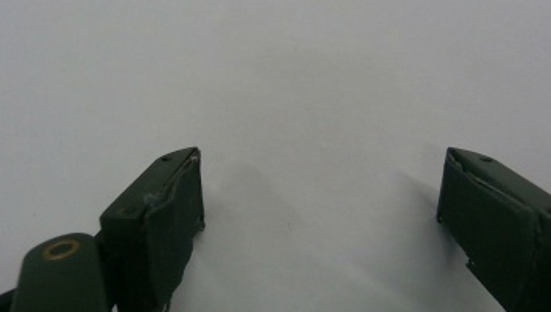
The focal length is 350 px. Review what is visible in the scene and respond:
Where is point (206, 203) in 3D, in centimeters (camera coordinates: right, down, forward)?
(-2.2, 1.5, 11.3)

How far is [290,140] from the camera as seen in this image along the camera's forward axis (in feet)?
0.401

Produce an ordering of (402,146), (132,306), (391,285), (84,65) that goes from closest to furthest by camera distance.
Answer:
(132,306) → (391,285) → (402,146) → (84,65)

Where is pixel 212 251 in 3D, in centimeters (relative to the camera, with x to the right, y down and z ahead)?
(-1.9, 2.9, 10.6)

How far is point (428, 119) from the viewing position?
0.124 meters

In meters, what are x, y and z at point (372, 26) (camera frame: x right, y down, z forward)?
(0.043, -0.057, 0.148)

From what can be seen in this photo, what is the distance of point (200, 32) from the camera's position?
149mm

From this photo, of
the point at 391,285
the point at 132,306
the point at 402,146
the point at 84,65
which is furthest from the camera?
the point at 84,65

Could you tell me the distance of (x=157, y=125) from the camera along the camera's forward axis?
12.8 cm

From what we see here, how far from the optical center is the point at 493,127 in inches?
4.76

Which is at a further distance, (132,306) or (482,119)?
(482,119)

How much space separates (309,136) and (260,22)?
0.062 meters

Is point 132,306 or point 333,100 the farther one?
point 333,100

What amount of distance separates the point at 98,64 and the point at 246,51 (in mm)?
60

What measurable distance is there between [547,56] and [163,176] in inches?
6.20

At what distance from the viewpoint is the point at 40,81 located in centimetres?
13.9

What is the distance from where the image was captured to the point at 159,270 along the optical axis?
68 mm

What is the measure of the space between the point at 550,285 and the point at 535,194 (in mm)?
17

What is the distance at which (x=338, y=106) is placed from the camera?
128mm

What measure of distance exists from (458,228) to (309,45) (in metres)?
0.094

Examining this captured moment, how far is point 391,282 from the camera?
0.099 metres
